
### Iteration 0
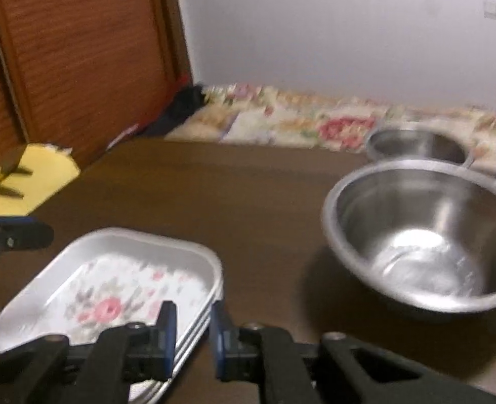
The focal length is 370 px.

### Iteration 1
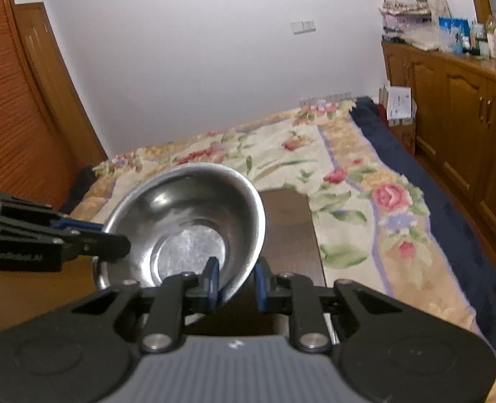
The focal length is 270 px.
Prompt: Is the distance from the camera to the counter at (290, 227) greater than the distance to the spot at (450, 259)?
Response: No

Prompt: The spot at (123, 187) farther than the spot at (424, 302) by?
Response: 0.77 m

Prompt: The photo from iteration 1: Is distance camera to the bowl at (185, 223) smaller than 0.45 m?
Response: Yes

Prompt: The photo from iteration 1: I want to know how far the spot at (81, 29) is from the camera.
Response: 1.58 m

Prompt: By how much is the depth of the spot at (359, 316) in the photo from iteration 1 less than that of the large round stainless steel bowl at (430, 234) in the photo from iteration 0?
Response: 0.25 m

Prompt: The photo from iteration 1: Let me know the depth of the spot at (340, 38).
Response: 1.65 m

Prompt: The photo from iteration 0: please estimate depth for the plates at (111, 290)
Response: 0.28 m

